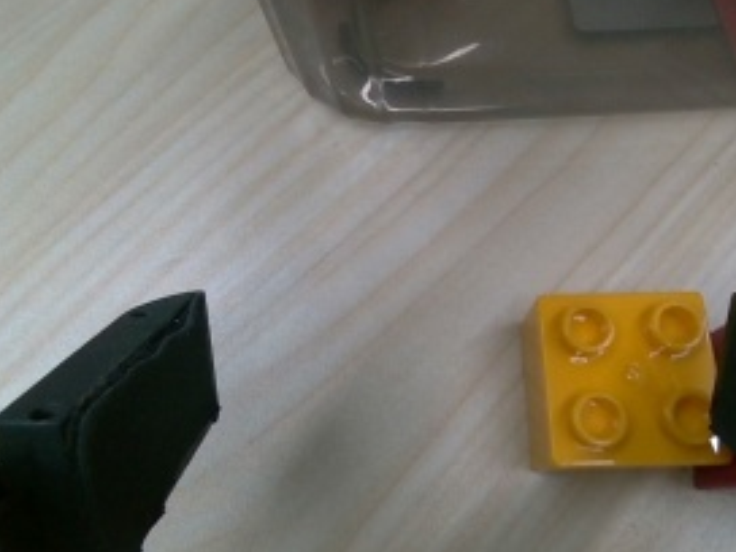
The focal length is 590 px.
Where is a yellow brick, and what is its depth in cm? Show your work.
Position in the image: (615, 347)
Endpoints: (622, 296), (628, 464)
Apparent span = √((628 - 622)² + (464 - 296)²) = 168 px
True span ≈ 3.0 cm
Distance = focal length · true span / apparent span = 590 · 3.0 / 168 = 10.5 cm
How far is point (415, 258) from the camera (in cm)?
13.5
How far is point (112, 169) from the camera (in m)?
0.14
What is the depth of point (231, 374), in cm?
12.6
